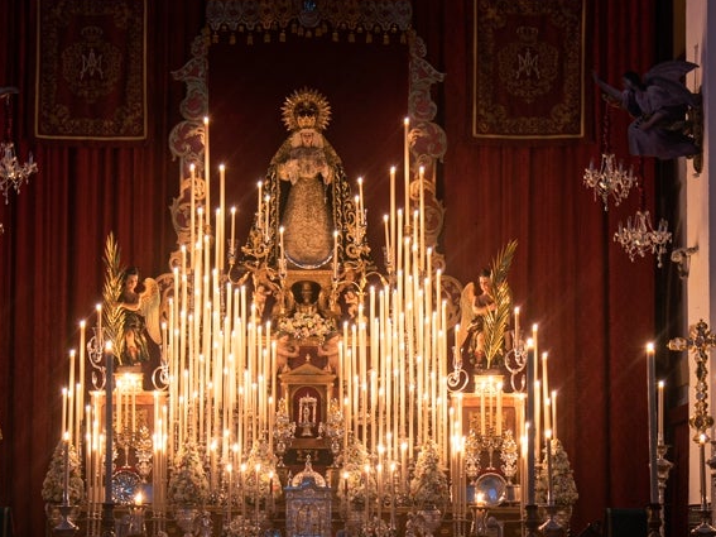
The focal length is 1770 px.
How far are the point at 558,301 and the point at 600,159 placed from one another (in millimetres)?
1466

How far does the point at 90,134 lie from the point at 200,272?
2427 mm

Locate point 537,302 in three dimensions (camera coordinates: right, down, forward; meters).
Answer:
(1.76, 0.34, 17.55)

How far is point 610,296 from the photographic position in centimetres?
1753

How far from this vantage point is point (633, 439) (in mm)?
17217

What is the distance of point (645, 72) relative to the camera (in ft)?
56.0

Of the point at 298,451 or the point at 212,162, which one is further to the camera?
the point at 212,162

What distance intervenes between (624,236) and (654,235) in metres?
0.31

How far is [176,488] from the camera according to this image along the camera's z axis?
13998 millimetres

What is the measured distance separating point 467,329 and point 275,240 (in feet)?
6.65

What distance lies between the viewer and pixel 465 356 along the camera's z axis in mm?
16879

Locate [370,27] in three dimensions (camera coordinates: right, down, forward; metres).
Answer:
(0.12, -2.38, 17.68)

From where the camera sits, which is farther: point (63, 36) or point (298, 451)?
point (63, 36)

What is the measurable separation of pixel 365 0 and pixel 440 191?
6.63ft

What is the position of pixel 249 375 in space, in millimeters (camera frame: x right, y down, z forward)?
(-920, 909, 14987)

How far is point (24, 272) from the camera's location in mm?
17324

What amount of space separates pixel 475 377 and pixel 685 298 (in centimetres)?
208

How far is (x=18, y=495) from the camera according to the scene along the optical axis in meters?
16.9

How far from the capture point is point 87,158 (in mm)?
17642

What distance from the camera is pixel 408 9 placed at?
17.7 metres

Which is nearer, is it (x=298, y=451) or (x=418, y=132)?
(x=298, y=451)
